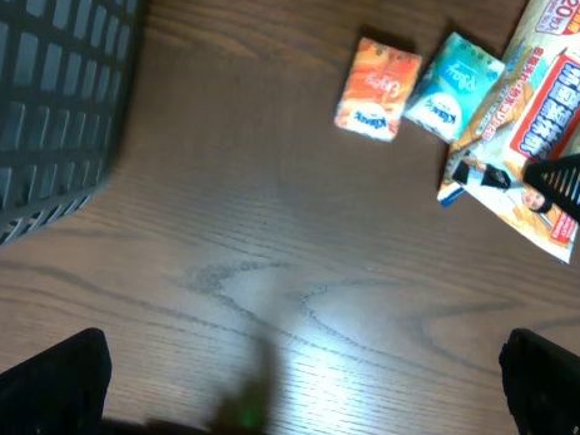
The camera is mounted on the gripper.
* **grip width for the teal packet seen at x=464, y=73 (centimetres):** 4.8
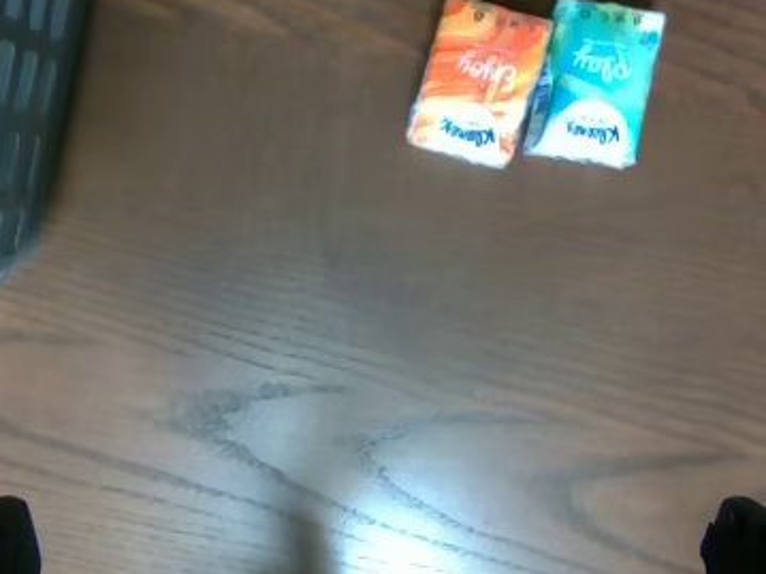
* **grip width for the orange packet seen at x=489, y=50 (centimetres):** 5.0
